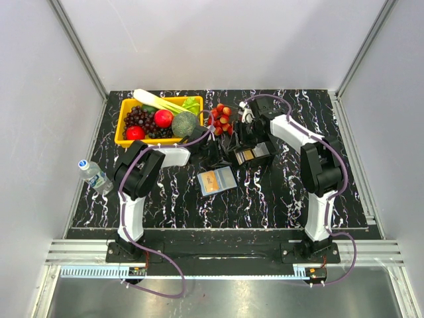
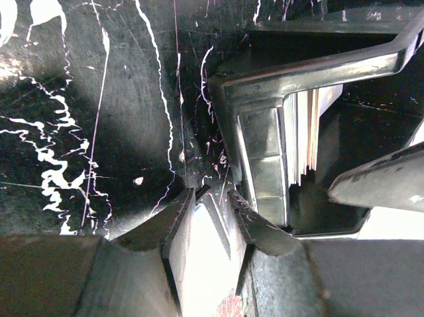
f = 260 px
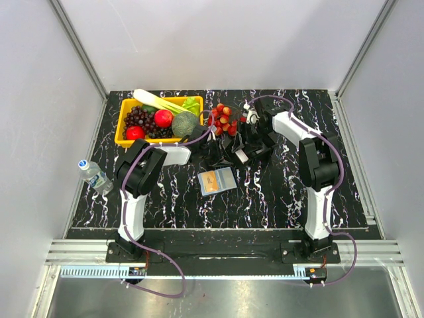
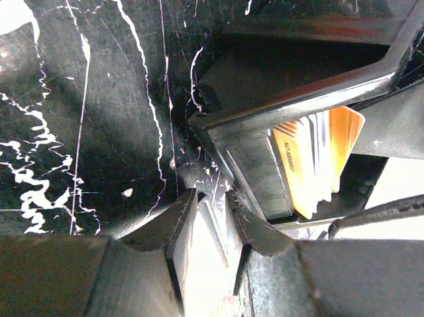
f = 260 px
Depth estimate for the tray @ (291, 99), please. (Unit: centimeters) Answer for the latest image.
9.0
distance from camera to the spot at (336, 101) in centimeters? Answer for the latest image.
8.7
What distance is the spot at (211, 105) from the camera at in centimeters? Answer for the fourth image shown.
12.0
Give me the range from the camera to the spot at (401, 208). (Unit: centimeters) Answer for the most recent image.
9.1
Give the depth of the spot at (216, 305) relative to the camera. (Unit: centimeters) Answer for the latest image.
22.8
